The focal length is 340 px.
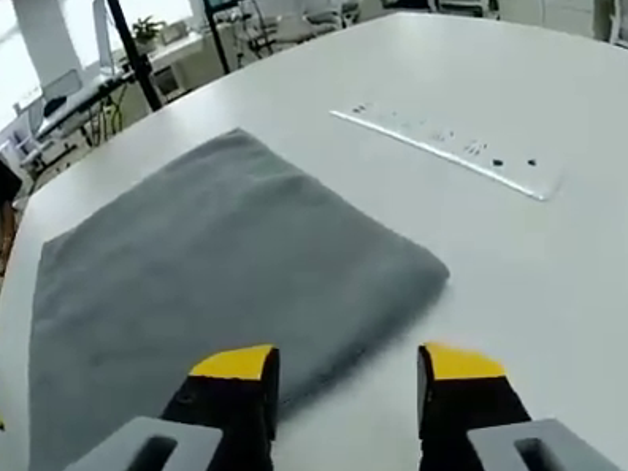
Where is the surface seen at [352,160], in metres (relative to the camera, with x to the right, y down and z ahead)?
(0.038, -0.074, 0.327)

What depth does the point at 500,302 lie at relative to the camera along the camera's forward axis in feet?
0.588

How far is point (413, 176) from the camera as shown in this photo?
285 millimetres

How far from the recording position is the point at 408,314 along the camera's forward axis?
0.193 m

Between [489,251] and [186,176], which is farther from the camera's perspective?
[186,176]

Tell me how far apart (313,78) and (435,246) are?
436 millimetres

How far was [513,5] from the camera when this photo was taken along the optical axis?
5.575ft

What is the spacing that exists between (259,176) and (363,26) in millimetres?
722

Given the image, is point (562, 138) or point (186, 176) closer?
point (562, 138)

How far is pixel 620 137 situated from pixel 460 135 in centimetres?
19.5

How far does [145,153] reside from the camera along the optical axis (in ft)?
1.683

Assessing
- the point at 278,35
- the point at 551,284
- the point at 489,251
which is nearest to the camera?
the point at 551,284

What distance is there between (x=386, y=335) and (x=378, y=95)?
34.8 cm

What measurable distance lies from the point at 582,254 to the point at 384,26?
819 mm

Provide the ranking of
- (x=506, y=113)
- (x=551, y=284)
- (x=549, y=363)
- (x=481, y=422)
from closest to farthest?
(x=481, y=422) → (x=549, y=363) → (x=551, y=284) → (x=506, y=113)

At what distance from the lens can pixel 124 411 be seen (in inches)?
7.29

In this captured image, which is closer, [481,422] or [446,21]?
[481,422]

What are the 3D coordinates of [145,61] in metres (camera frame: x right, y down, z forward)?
(-0.490, -0.475, 0.770)

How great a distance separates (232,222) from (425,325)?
0.193m

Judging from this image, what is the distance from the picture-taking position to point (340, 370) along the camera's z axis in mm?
181

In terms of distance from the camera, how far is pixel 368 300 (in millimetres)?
207

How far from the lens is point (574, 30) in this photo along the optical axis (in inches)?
55.53

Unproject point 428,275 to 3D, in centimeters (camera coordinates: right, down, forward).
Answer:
(7.4, 2.7, 20.7)
